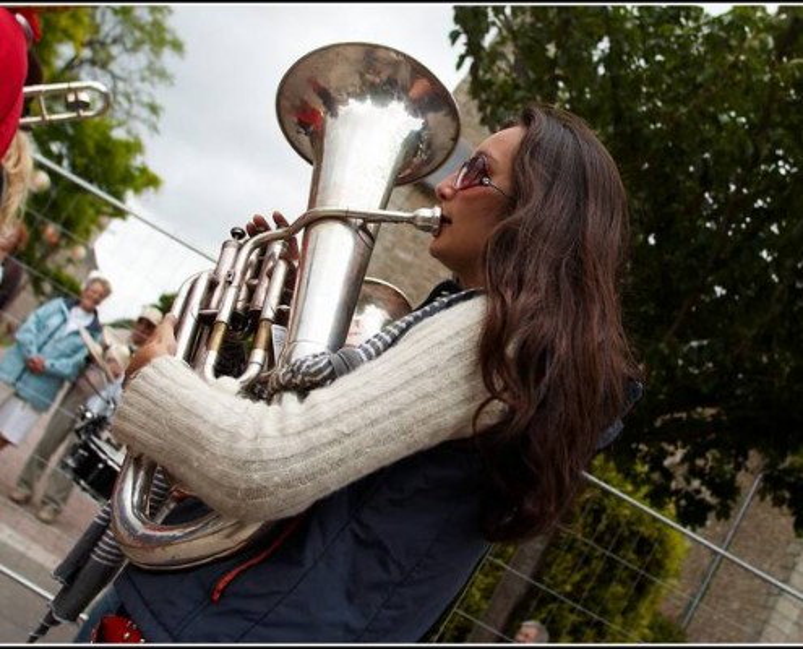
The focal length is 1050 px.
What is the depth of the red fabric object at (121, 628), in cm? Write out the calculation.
Edges: (91, 640), (145, 640)
Physical size: about 8.1 cm
Apparent size = 145 - 91 = 54 px
Distance from the camera = focal length * physical size / apparent size = 1050 * 8.1 / 54 = 157.5 cm
